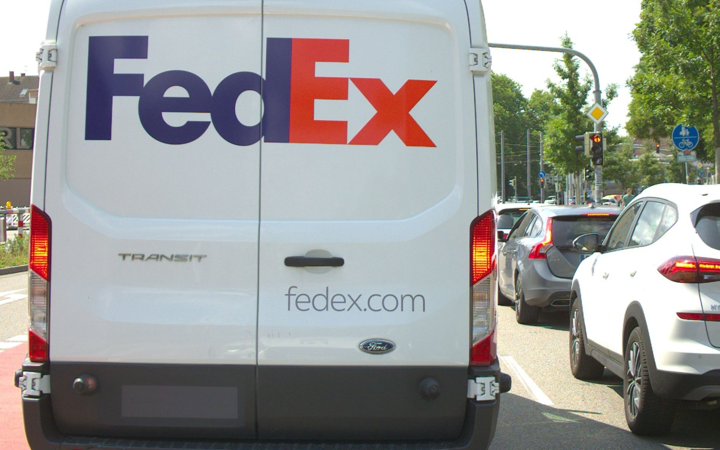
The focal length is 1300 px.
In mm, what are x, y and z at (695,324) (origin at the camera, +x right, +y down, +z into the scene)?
(1986, 583, 7670)

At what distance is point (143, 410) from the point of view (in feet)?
17.0

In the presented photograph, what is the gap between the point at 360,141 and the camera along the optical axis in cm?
519

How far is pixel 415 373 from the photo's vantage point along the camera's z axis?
16.8 ft

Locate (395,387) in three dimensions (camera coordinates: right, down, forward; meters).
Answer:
(0.14, 0.63, 5.10)

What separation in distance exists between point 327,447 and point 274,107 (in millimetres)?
1356

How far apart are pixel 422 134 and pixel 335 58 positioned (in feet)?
1.53

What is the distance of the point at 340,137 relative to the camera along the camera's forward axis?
205 inches

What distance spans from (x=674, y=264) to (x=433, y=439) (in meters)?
3.40

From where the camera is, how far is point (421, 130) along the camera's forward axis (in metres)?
5.25

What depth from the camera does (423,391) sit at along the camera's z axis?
16.8 feet

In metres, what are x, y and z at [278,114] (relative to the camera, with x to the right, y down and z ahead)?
(-0.33, -0.44, 5.20)

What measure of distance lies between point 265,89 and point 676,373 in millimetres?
3722

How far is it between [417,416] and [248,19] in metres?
1.73

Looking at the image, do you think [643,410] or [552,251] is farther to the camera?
[552,251]

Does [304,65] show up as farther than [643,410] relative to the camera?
No

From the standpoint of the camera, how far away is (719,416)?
8190 mm

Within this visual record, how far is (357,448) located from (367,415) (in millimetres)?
142

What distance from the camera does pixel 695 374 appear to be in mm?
7692

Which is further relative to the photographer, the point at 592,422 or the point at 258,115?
the point at 592,422

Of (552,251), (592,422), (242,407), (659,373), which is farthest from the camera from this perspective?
(552,251)

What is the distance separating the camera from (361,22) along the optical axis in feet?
17.1

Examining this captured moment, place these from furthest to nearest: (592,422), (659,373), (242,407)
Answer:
(592,422)
(659,373)
(242,407)
